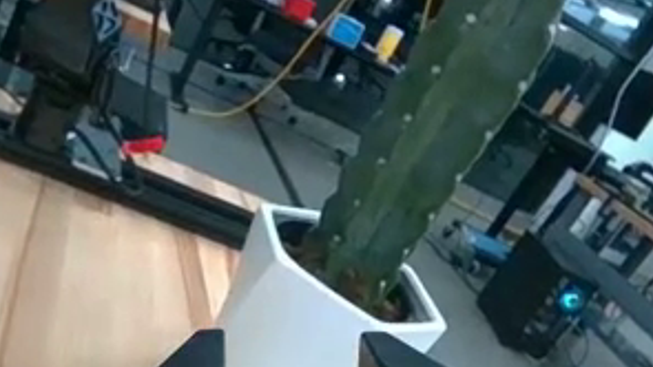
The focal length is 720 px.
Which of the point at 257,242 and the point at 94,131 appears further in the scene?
the point at 94,131

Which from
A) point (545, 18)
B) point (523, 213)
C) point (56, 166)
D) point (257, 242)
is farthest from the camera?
point (523, 213)

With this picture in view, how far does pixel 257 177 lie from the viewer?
380.7 centimetres

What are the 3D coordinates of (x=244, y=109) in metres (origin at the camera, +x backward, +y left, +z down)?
(-4.764, 0.549, -0.481)

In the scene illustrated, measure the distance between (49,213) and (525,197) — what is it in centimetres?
442.5

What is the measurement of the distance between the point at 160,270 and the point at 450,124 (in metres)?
0.323

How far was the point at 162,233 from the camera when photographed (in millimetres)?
703

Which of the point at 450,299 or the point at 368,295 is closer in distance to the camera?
the point at 368,295

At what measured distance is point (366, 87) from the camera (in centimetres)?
484.9

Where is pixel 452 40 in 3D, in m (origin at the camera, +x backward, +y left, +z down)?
(-0.410, -0.067, -0.077)

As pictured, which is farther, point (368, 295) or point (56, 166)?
point (56, 166)

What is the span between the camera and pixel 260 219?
1.584 feet

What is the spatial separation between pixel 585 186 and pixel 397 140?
3.547m

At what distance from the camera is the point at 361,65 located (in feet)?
15.689

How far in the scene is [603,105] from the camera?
14.963 ft

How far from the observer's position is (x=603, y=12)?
5302 millimetres

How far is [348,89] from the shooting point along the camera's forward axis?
4.847 m

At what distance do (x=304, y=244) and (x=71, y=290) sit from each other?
190 mm

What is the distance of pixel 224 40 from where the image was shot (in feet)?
15.030

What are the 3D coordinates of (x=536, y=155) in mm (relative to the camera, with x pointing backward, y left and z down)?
(-4818, -1322, -166)

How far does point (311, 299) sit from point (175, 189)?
0.382m

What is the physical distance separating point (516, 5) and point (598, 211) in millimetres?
3697

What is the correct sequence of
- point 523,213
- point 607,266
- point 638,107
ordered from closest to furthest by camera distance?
1. point 607,266
2. point 638,107
3. point 523,213
